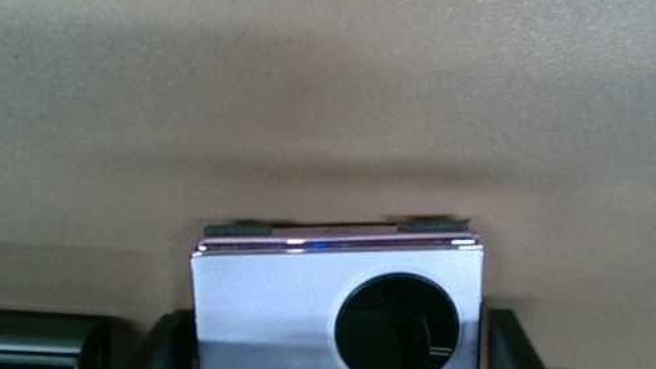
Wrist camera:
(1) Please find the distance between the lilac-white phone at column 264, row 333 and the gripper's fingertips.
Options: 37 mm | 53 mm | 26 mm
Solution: 37 mm
